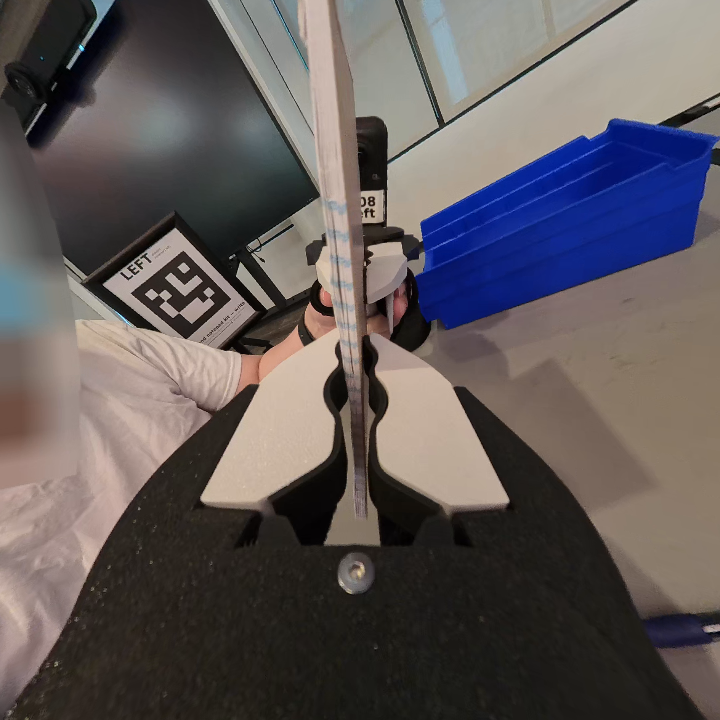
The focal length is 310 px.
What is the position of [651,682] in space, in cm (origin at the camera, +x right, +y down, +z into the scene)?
(4.0, 4.4, 4.2)

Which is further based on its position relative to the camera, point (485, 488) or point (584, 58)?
point (584, 58)

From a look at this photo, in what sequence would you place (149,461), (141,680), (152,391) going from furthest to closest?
(152,391), (149,461), (141,680)

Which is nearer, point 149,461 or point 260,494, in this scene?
point 260,494

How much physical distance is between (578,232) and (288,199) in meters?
1.52

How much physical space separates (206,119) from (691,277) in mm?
1787

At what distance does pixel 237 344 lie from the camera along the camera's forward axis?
86.4 centimetres

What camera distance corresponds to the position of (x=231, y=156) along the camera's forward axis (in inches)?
57.38

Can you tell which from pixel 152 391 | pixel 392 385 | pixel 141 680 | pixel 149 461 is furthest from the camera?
pixel 152 391

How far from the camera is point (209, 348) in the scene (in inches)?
19.51

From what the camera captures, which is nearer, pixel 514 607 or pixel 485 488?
pixel 514 607

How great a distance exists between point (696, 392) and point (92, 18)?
6.901 ft

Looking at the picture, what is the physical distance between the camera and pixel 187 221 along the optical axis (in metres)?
1.67

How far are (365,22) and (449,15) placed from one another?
0.55 metres

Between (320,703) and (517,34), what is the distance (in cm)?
307.1

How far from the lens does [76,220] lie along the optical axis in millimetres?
1709

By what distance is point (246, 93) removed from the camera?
1.31 metres

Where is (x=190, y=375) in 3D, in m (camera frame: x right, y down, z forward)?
(-0.256, 0.024, 0.461)

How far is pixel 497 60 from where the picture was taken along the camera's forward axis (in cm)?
207.5

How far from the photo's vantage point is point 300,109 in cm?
235.0

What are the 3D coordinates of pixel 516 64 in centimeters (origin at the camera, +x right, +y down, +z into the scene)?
(104.7, -198.5, 207.1)

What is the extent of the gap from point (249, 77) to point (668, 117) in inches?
105.96

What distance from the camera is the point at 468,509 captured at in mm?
62
